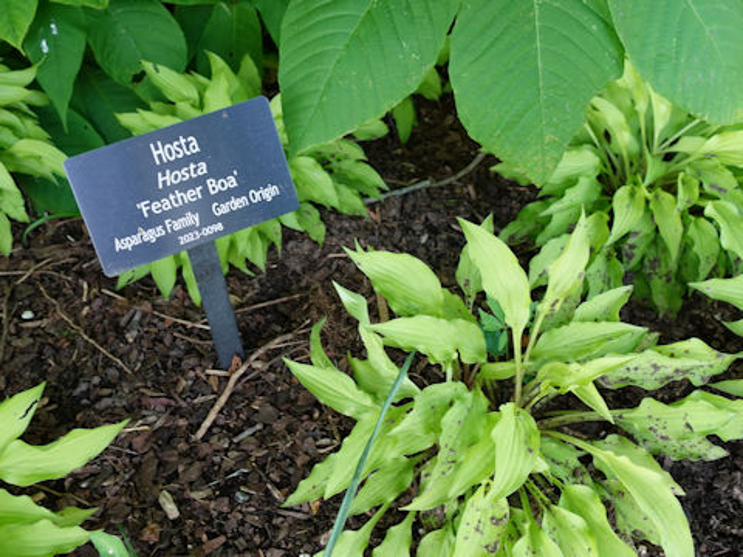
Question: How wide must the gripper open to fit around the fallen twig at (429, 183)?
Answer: 0.006 metres.

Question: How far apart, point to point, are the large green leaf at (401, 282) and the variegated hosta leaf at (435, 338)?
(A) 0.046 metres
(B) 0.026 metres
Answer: A

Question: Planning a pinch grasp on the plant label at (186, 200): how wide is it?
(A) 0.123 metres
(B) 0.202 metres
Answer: A

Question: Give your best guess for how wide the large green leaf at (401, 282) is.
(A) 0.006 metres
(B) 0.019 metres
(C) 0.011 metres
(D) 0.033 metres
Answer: D

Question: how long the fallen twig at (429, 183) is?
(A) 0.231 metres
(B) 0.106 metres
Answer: B

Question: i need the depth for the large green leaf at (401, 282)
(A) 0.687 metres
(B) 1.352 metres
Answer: A

